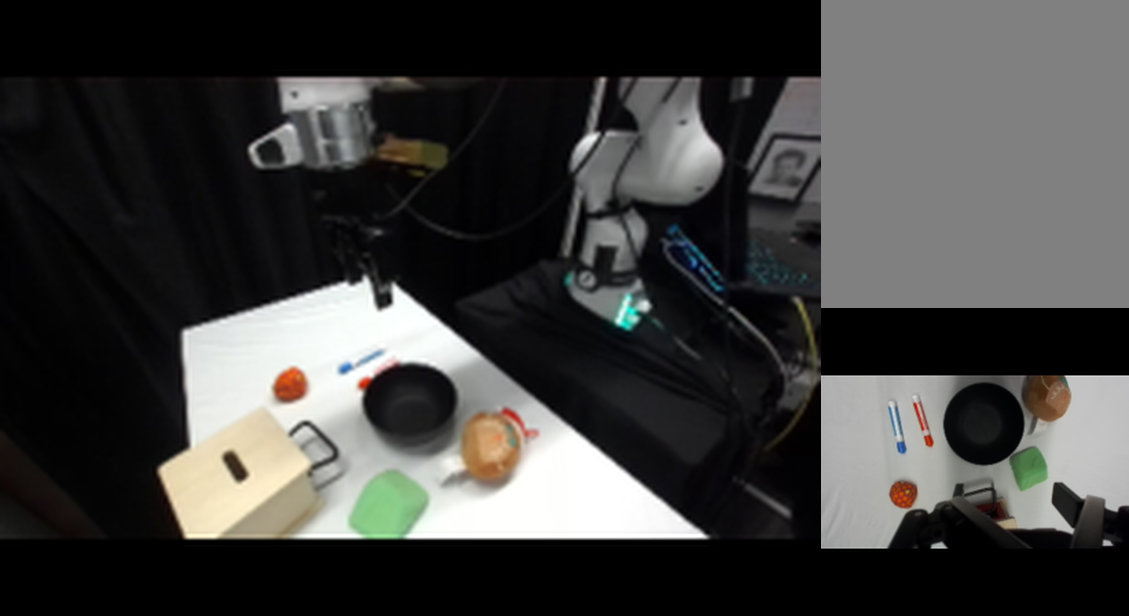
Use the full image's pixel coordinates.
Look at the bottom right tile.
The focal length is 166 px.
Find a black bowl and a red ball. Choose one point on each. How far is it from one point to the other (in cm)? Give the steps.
Black bowl: pixel (985, 422), depth ~ 41.9 cm
Red ball: pixel (902, 494), depth ~ 39.6 cm
Offset in the image plane ~ 26.5 cm
Depth offset = 41.9 - 39.6 = 2.3 cm
Distance = sqrt(offset in the image plane**2 + depth offset**2) = sqrt(26.5**2 + 2.3**2) = 26.6 cm
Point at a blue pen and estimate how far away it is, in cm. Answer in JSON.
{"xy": [897, 426], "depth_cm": 39.7}
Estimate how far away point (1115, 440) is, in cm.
46.0
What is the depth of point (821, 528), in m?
0.46
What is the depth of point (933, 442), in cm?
41.9
